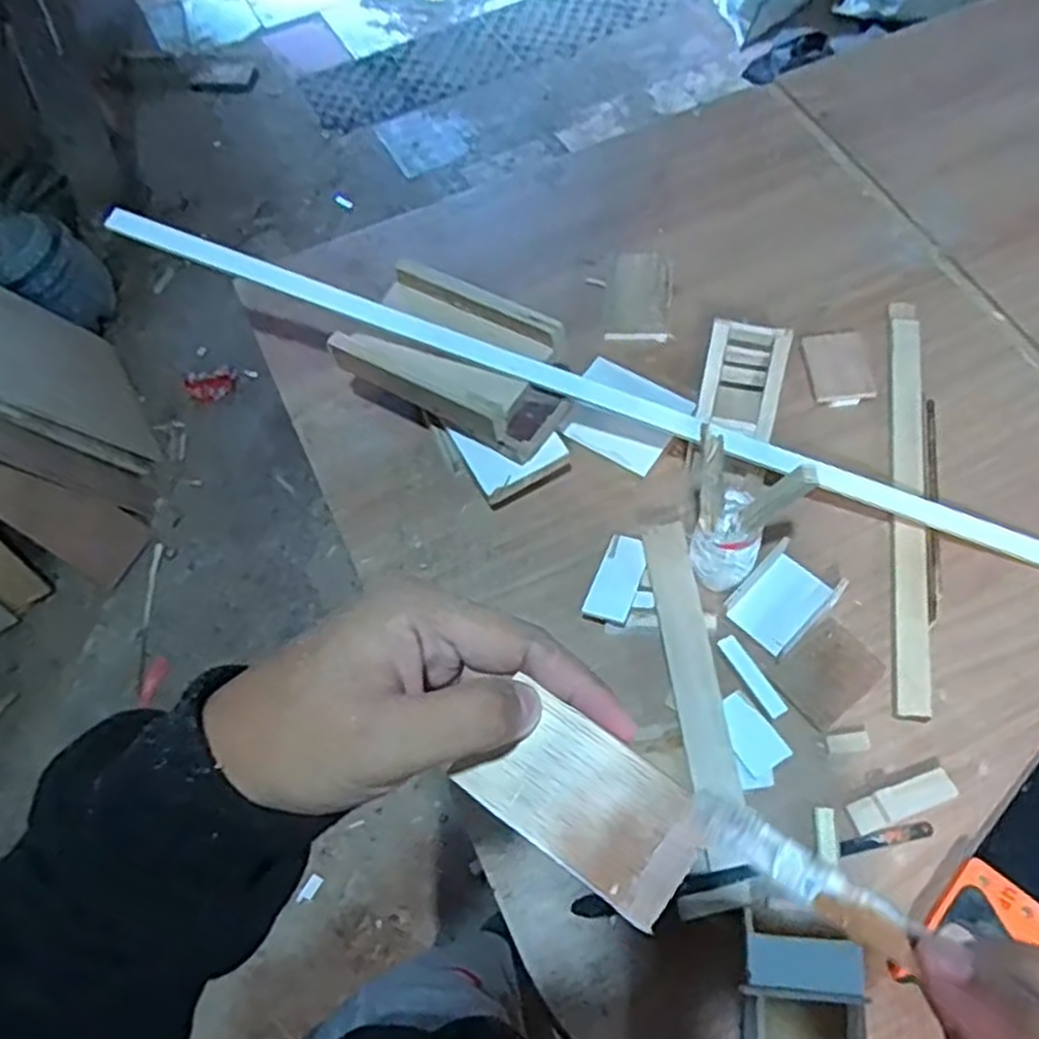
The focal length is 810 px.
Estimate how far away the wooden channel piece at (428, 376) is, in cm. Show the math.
Endpoints: (332, 334), (544, 444)
Physical span ≈ 24.2 cm
Span in pixels = √((544 - 332)² + (444 - 334)²) = 239 px
Depth = focal length × physical span / span in pixels = 810 × 24.2 / 239 = 82.0 cm
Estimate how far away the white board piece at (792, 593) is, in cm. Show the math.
Endpoints: (840, 582), (773, 658)
Physical span ≈ 9.8 cm
Span in pixels = √((840 - 773)² + (658 - 582)²) = 101 px
Depth = focal length × physical span / span in pixels = 810 × 9.8 / 101 = 78.6 cm
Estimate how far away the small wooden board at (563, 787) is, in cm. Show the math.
Endpoints: (455, 771), (655, 923)
Physical span ≈ 8.1 cm
Span in pixels = √((655 - 455)² + (923 - 771)²) = 251 px
Depth = focal length × physical span / span in pixels = 810 × 8.1 / 251 = 26.1 cm
